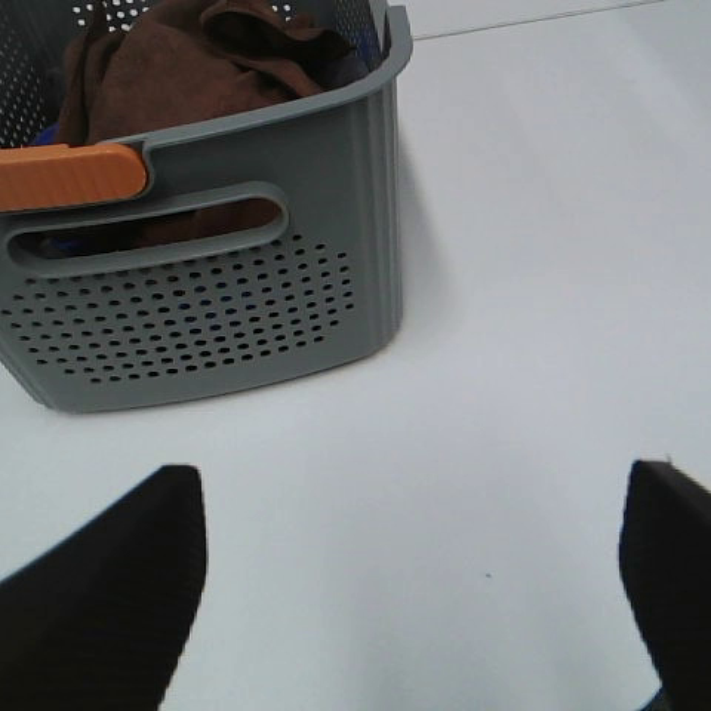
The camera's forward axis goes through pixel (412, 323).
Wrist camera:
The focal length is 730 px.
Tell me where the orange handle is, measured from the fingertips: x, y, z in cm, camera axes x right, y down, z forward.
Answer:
(-14.1, -8.8, 16.3)
